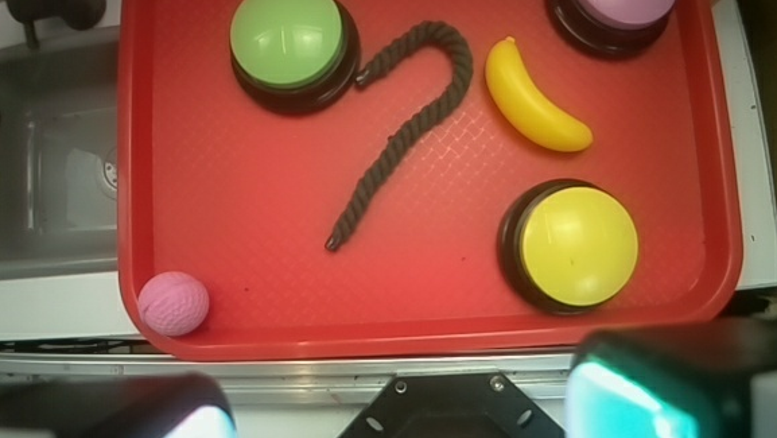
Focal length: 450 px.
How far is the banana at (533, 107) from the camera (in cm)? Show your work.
True span ≈ 8.3 cm
Edges: (489, 54), (570, 151)
Span in the image = √((570 − 489)² + (151 − 54)²) = 126 px
Distance from the camera = focal length × true span / span in the image = 450 × 8.3 / 126 = 29.6 cm
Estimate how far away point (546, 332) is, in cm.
29.1
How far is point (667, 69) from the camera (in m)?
0.307
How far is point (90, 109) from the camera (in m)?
0.320
